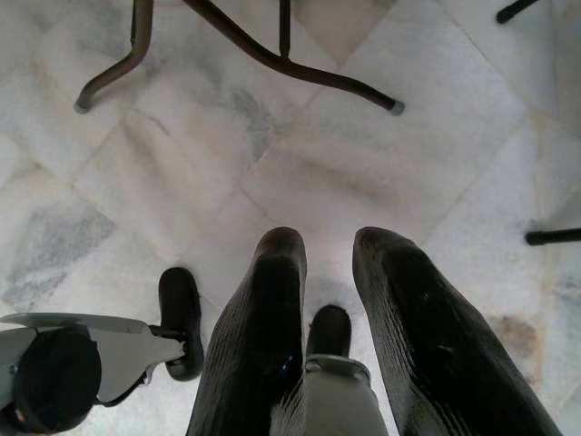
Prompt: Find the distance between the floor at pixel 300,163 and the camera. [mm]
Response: 688 mm

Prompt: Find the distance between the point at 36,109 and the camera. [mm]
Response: 759 mm

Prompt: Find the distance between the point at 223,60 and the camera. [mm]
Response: 733 mm

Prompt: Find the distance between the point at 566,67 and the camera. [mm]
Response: 676 mm

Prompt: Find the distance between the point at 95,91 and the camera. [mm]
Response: 660 mm

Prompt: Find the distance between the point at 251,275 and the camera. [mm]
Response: 75 mm

